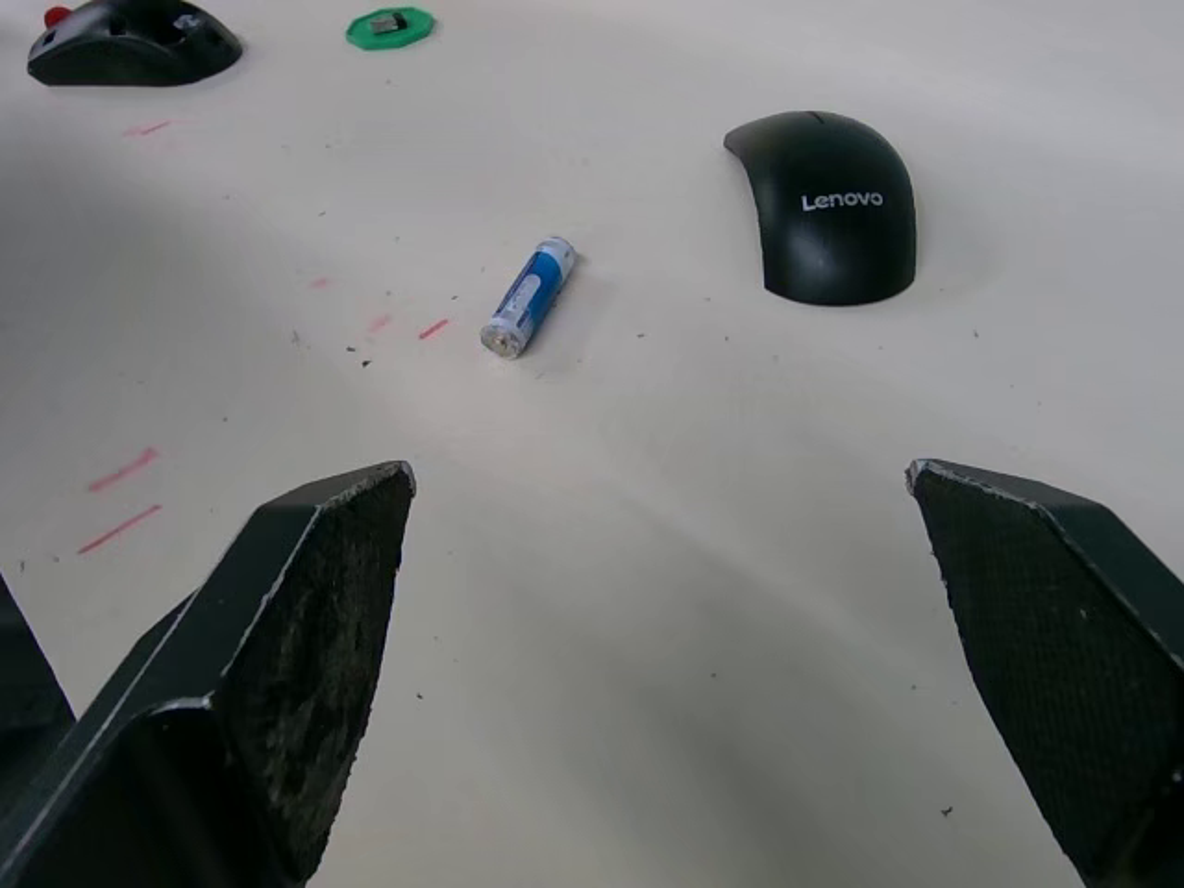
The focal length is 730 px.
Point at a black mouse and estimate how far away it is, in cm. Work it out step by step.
Pixel: (833, 189)
Edges: (758, 227), (911, 184)
Size in pixels = √((911 - 758)² + (227 - 184)²) = 159 px
True size ≈ 5.2 cm
Depth = focal length × true size / size in pixels = 730 × 5.2 / 159 = 23.9 cm
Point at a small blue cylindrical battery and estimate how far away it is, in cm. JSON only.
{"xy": [520, 315], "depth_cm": 22.2}
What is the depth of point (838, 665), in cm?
14.4
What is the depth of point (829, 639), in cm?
15.0
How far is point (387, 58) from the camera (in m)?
0.382
